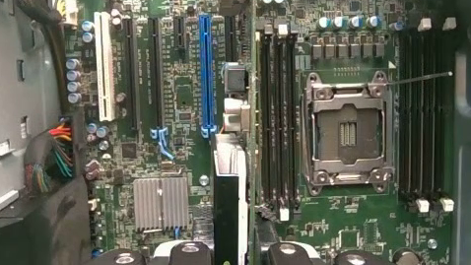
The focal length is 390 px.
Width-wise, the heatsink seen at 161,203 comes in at 0.04 m.
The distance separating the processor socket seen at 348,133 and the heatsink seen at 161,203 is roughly 0.17 m.
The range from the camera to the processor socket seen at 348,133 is 0.32 m.
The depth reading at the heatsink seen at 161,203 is 0.32 m.
